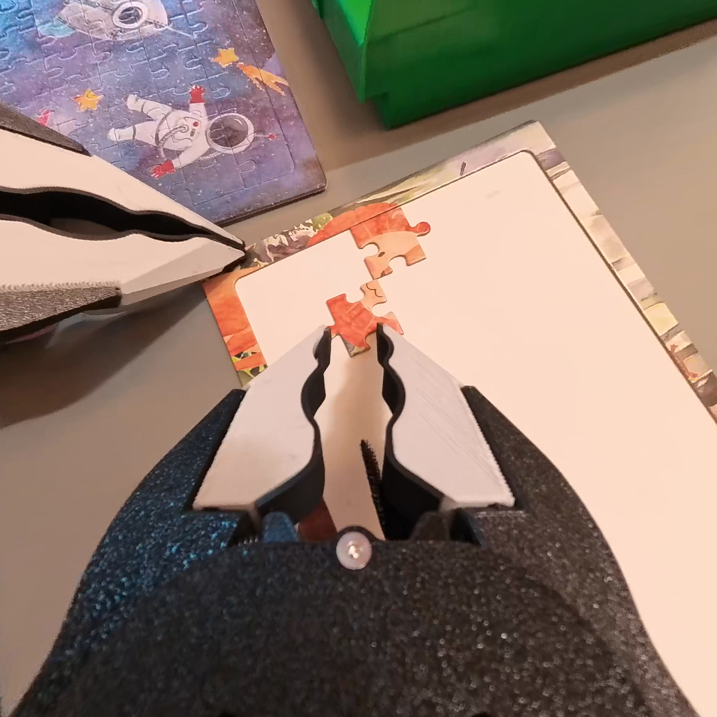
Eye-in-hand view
> how far away is pixel column 63, row 0 from the camera in this shot
Reply in plain English.
The distance from the camera to pixel column 63, row 0 is 19.9 centimetres.
> Which one's nearer, the green plastic bin seen at column 504, row 50 or the finished space puzzle seen at column 155, row 97? Reply in plain English.
The nearer to the camera, of the green plastic bin seen at column 504, row 50 and the finished space puzzle seen at column 155, row 97, is the green plastic bin.
> Camera-to-pixel column 241, row 44 range? Reply in plain English.
The distance from the camera to pixel column 241, row 44 is 19.0 centimetres.
> From pixel column 563, row 264, how far is the green plastic bin seen at column 504, row 50? Reply in plain English.
A string stretched from pixel column 563, row 264 to the green plastic bin seen at column 504, row 50 would measure 11.5 centimetres.
> distance pixel column 10, row 607 and the finished space puzzle seen at column 155, row 97
Reply in plain English.
In the real scene, pixel column 10, row 607 and the finished space puzzle seen at column 155, row 97 are separated by 28.1 centimetres, point to point.
